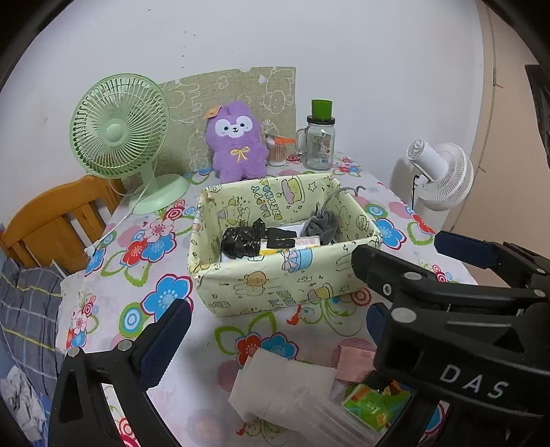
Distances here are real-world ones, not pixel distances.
**Question:** Next, the distance between the spot at pixel (228,145) and the spot at pixel (126,329).
**Answer:** 42.2 cm

**Question:** Depth order question: does the spot at pixel (350,91) come after the spot at pixel (148,270) going away from the camera? Reply YES or NO.
**Answer:** YES

**Question:** ok so the spot at pixel (126,329) and the spot at pixel (228,145), which one is further away from the camera in this shot
**Answer:** The spot at pixel (228,145)

**Question:** How much distance separates the camera from the spot at pixel (133,324)?
**Answer:** 22.7 cm

**Question:** Is the spot at pixel (242,82) nearer the camera than the spot at pixel (236,283), or is it the reverse?
**Answer:** The spot at pixel (236,283)

